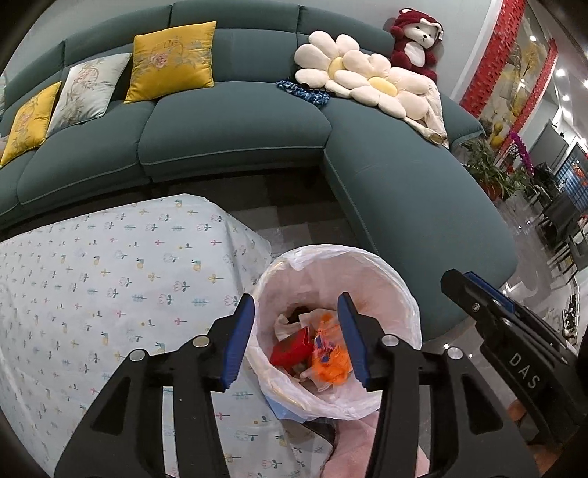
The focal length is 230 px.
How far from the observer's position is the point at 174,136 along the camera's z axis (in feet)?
1.970

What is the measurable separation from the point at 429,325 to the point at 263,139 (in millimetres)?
736

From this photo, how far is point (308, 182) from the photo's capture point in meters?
1.087

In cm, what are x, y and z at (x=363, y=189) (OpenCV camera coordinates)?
(19.8, -14.3, 62.6)

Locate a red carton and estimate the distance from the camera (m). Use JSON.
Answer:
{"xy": [291, 346], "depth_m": 0.386}

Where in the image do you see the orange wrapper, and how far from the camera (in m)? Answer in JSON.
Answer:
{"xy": [330, 359], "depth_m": 0.333}

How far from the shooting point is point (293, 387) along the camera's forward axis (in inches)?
8.71

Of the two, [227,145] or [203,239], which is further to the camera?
[227,145]

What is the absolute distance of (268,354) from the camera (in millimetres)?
400

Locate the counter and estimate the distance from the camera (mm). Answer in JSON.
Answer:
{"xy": [110, 279], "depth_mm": 262}

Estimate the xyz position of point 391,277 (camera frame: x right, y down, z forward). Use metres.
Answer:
(0.153, 0.061, 0.334)

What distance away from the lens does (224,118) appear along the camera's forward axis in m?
0.658

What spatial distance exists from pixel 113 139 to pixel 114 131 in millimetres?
53

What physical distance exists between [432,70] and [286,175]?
1381mm

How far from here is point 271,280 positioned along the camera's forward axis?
0.299 meters

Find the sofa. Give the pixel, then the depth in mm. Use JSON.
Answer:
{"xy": [235, 124], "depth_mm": 663}

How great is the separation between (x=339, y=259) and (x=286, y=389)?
0.207 meters

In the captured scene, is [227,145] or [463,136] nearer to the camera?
[227,145]

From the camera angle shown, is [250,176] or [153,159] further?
[250,176]

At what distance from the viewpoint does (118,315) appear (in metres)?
0.237

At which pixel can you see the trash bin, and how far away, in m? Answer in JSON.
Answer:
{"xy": [400, 283], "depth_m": 0.330}

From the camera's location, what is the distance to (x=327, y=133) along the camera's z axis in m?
0.775
